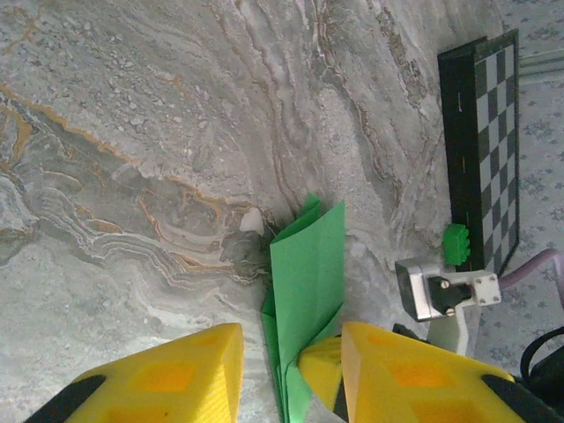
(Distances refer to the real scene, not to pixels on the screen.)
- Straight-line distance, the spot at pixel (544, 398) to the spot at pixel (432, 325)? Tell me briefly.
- Looks like 7.4 centimetres.
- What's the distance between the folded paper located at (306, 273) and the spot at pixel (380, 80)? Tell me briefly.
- Close to 20.0 centimetres.
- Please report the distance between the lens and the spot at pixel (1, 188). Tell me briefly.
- Close to 14.1 centimetres.
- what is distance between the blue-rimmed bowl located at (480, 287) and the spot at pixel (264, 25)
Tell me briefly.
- I can't spot any blue-rimmed bowl.
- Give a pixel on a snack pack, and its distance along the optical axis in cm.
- This image doesn't seem to have a snack pack in it.
